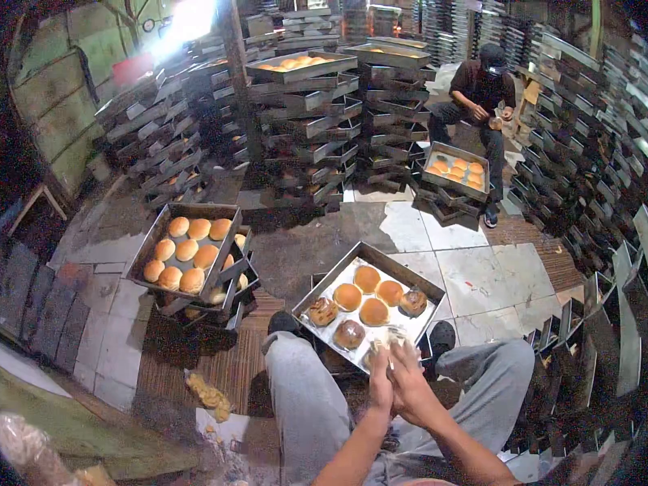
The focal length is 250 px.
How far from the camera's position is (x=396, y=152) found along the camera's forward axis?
1.364 metres

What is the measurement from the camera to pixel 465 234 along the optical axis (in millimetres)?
1282

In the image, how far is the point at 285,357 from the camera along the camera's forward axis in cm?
46.8

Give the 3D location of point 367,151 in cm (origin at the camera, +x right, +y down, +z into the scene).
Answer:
(24.1, -50.9, 130.5)

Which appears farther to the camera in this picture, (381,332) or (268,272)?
(268,272)

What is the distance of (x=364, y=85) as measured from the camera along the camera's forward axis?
1.030 m

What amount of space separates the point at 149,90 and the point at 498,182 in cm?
207.8

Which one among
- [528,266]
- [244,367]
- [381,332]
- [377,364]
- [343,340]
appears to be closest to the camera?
[377,364]

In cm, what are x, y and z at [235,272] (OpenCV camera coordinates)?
(-35.3, 11.6, 94.7)

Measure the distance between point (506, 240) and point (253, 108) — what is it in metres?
1.681

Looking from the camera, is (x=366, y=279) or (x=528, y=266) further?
(x=528, y=266)

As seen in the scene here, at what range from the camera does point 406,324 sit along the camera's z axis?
821 mm

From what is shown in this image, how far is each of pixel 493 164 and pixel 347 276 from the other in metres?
1.178

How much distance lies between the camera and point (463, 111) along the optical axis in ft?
4.515

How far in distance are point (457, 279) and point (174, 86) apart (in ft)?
6.211

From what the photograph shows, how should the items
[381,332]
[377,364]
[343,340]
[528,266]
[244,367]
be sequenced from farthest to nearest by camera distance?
1. [528,266]
2. [244,367]
3. [343,340]
4. [381,332]
5. [377,364]

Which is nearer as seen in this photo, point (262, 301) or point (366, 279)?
point (366, 279)

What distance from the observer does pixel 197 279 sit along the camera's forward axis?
77.1 centimetres

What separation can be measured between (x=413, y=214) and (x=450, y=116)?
2.667 ft

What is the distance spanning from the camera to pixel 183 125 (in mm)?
1158

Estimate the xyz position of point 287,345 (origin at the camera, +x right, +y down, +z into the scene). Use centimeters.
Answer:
(-7.9, 22.0, 49.8)

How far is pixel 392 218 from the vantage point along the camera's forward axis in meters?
1.404

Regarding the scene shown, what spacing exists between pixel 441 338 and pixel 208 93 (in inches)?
73.15
